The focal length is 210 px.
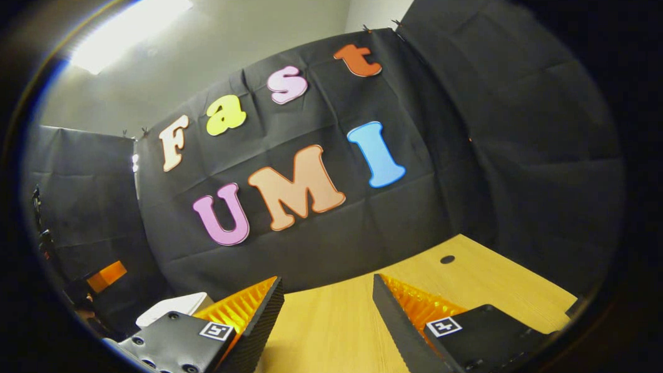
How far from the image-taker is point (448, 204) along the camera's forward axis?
0.960m

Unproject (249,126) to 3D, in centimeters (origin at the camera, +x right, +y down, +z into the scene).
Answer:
(-46.6, -40.4, 108.4)

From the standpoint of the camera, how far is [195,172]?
1051mm

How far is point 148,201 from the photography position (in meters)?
1.026

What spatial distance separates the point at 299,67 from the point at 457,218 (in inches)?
55.01

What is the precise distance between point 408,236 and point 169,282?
1598 millimetres

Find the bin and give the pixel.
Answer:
(174,306)

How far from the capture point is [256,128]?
107.9 cm

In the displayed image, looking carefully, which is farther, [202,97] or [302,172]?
[202,97]

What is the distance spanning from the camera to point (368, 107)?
1.070 meters

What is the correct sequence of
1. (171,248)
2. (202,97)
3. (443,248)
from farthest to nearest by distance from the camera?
(202,97), (171,248), (443,248)

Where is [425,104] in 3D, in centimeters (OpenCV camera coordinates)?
(54.0, -55.1, 102.4)

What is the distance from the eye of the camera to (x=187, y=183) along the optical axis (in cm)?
104.1

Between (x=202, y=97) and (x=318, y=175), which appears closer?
(x=318, y=175)

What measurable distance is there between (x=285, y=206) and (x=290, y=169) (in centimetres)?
21.6

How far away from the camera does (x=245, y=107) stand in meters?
1.106

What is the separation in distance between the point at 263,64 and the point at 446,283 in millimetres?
1735

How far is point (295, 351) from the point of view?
439mm
